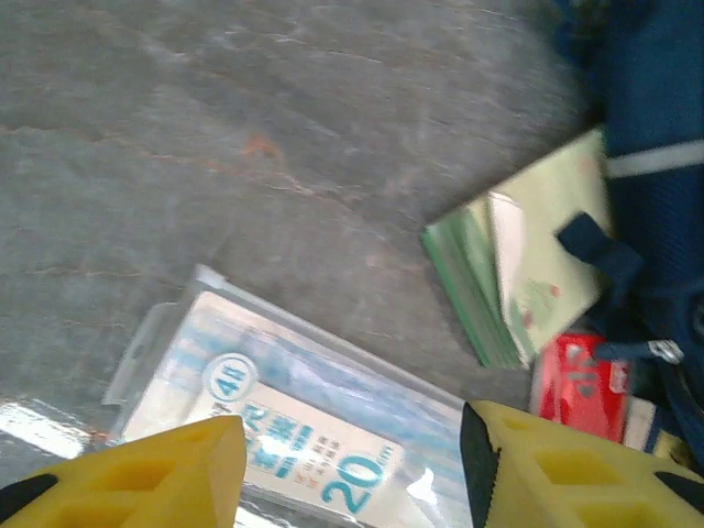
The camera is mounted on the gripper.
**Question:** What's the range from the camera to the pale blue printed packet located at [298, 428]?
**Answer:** About 8.3 in

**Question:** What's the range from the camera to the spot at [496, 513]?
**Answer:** About 2.9 in

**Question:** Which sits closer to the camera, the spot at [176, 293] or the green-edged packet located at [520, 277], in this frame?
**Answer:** The spot at [176, 293]

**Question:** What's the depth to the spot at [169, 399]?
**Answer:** About 7.7 in

